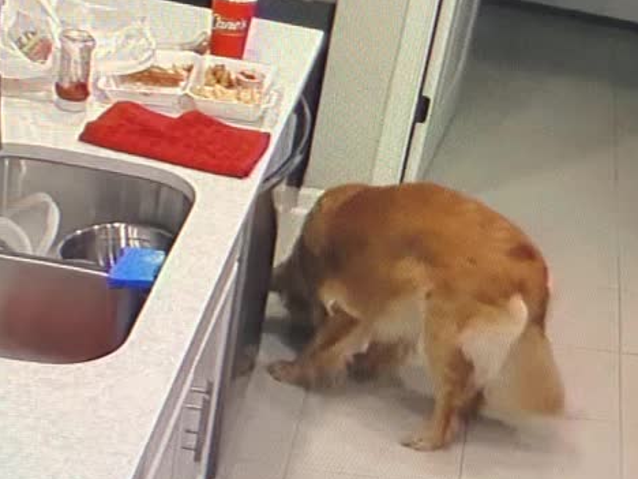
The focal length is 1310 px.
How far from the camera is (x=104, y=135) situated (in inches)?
79.4

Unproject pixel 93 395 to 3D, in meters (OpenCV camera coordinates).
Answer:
(-0.25, 0.17, 1.48)

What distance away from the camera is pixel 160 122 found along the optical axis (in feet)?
6.83

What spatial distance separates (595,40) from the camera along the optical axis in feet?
16.4

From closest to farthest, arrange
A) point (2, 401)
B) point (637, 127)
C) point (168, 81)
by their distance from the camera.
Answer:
point (2, 401), point (168, 81), point (637, 127)

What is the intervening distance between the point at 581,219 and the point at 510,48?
121cm

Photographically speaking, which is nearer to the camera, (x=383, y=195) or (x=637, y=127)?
(x=383, y=195)

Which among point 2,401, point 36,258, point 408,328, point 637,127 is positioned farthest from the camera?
point 637,127

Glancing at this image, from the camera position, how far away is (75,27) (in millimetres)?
2293

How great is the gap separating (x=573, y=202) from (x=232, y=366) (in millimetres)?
1671

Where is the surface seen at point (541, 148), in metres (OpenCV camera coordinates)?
(0.70, -0.29, 4.14)

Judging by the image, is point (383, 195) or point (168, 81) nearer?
point (168, 81)

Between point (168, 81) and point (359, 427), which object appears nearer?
point (168, 81)

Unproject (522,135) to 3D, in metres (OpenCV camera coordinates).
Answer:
(0.65, -0.33, 4.19)

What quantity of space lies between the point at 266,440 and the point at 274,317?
42cm

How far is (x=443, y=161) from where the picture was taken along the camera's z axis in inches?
156

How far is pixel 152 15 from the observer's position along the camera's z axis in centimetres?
245

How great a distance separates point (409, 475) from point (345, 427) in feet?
0.64

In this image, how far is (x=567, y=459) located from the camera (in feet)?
9.32

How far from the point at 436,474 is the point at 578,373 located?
54 centimetres

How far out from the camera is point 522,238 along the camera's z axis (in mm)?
2727

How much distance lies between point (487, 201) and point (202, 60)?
1688mm

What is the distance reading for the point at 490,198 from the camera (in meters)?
3.80
